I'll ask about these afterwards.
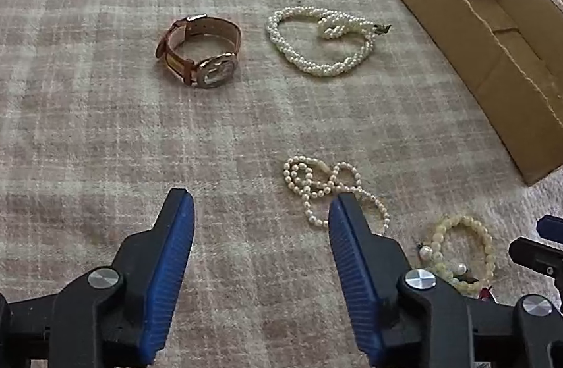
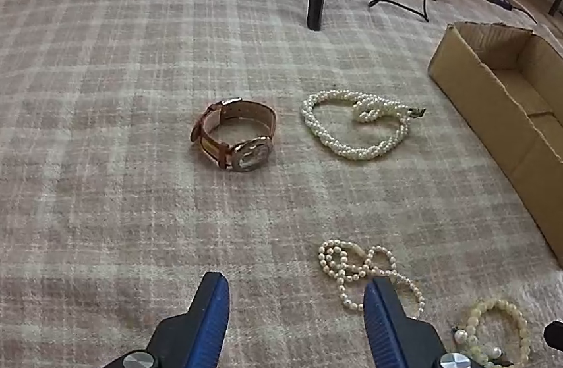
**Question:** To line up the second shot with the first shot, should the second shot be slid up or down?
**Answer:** up

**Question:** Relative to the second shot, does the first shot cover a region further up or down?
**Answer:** down

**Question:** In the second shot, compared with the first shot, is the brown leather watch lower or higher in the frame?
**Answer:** lower

